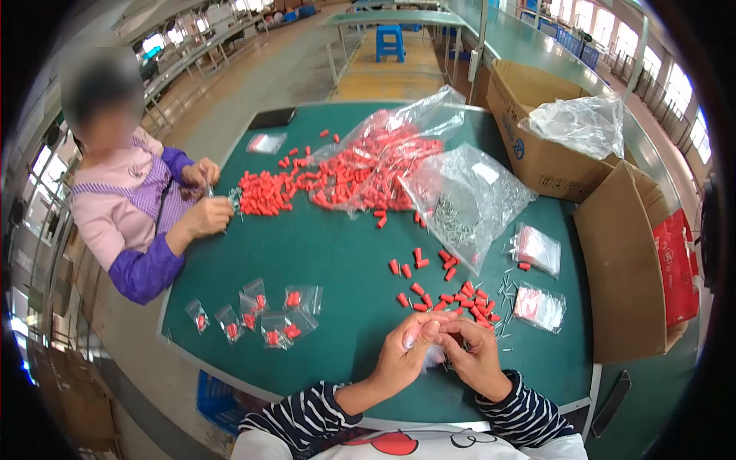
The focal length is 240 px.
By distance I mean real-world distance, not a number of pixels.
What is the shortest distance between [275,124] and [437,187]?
1.721ft

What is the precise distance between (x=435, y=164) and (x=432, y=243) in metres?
0.142

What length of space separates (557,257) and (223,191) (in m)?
0.784

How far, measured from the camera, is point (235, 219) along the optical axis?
1.624 ft

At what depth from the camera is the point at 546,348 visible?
285 millimetres

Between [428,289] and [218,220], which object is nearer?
[428,289]

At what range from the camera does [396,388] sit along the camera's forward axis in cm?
24.2

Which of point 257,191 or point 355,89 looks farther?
point 355,89

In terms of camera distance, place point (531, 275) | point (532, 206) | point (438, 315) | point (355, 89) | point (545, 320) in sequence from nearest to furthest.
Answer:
point (438, 315), point (545, 320), point (531, 275), point (532, 206), point (355, 89)

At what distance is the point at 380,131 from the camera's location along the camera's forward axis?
0.494 metres

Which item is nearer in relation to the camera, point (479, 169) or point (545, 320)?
point (545, 320)

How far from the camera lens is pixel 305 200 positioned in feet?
1.601

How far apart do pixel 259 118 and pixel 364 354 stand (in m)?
0.728

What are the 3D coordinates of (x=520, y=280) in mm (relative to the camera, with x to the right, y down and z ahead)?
(288, 84, 350)

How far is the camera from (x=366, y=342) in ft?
1.133

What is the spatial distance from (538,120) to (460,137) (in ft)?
0.725

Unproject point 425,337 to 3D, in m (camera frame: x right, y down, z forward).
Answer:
(0.077, 0.124, 0.258)

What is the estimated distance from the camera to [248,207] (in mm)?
493

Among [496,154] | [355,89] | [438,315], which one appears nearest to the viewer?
[438,315]

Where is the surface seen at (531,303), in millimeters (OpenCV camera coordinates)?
(296, 121, 319)

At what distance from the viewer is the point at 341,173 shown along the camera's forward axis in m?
0.489

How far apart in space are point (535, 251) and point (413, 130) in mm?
372

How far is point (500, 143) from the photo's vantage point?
0.517m
